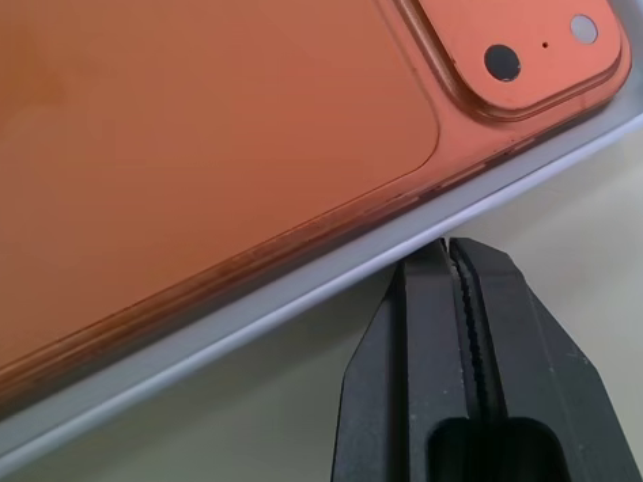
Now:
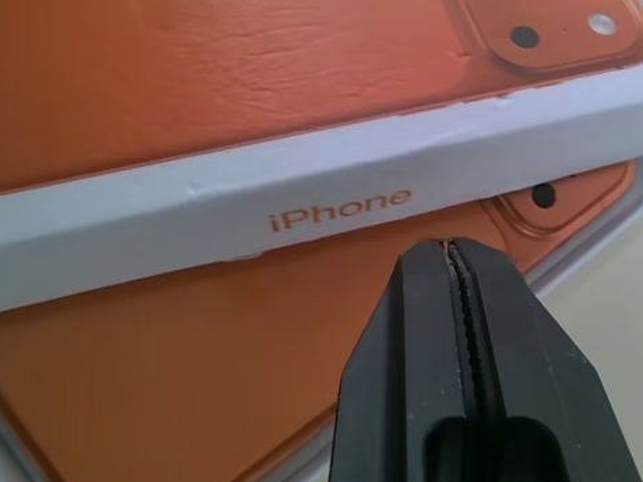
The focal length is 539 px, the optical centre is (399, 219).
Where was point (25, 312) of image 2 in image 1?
out of view
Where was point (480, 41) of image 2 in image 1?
moved
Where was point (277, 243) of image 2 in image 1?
out of view
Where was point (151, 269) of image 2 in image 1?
out of view
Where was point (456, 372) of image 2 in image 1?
on the gripper
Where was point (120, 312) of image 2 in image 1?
out of view
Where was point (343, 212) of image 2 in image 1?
out of view
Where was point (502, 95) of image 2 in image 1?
moved
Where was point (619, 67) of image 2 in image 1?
moved
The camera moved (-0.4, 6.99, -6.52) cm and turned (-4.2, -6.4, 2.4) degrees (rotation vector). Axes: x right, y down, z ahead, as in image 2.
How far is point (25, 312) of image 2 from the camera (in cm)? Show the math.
In image 1: out of view, so can't triangulate
Depth by eye ~ 10.5 cm
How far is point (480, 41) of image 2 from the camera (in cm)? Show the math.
In image 1: it moved, so can't triangulate
Depth by eye ~ 11.3 cm
